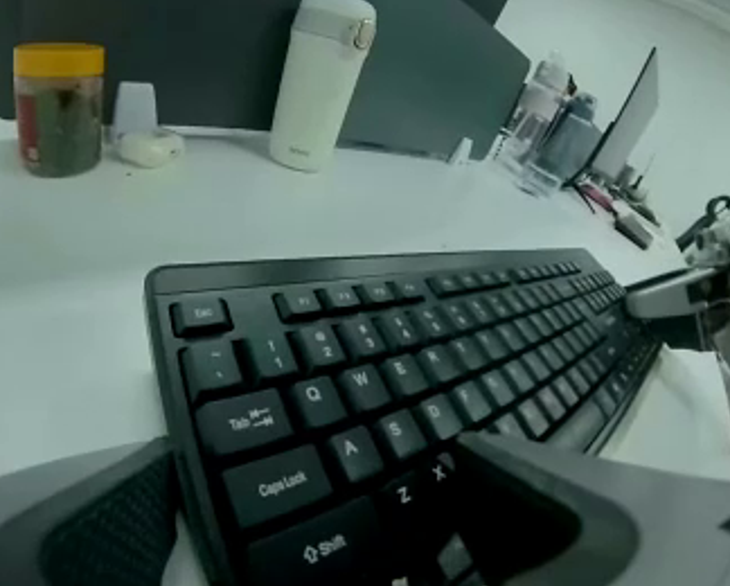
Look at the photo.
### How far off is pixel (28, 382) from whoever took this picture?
3.6 inches.

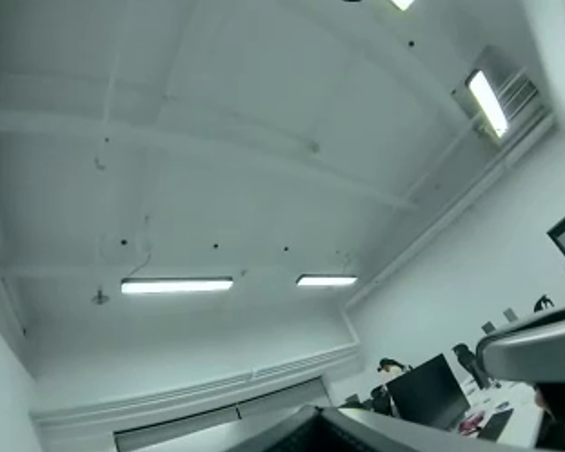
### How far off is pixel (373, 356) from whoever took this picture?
175.0 inches.

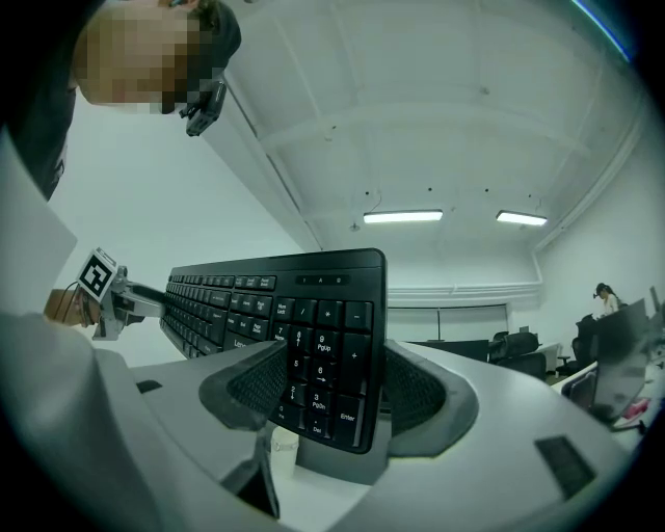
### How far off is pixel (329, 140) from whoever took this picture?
59.6 inches.

